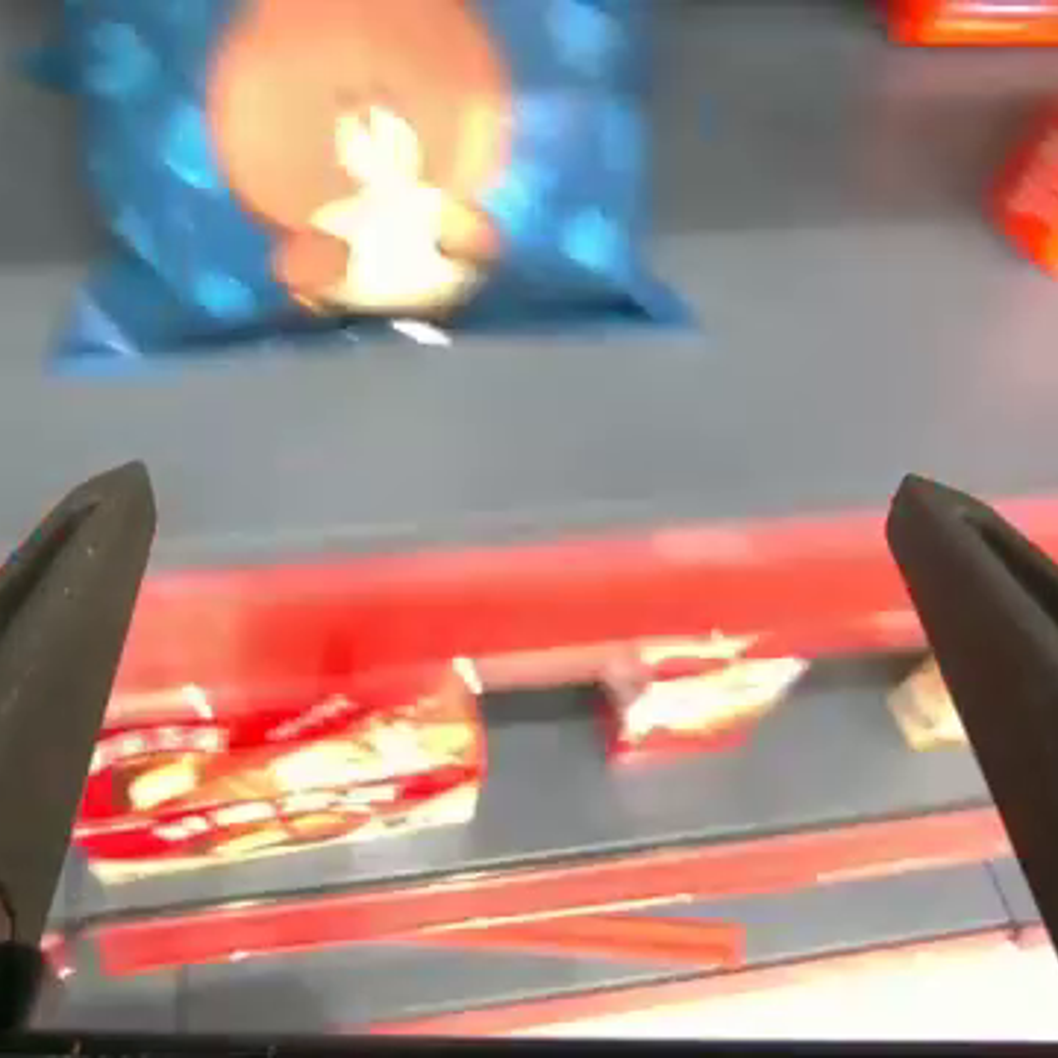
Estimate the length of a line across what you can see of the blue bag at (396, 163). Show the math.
True span ≈ 18.2 cm
Edges: (92, 185), (646, 146)
Apparent span = √((646 − 92)² + (185 − 146)²) = 555 px
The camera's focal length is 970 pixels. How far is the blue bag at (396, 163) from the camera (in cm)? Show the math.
Distance = focal length × true span / apparent span = 970 × 18.2 / 555 = 31.8 cm
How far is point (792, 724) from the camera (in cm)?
64.5
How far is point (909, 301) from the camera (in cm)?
34.8
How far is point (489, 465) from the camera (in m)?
0.293
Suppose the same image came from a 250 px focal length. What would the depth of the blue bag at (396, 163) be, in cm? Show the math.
Distance = focal length × true span / apparent span = 250 × 18.2 / 555 = 8.2 cm
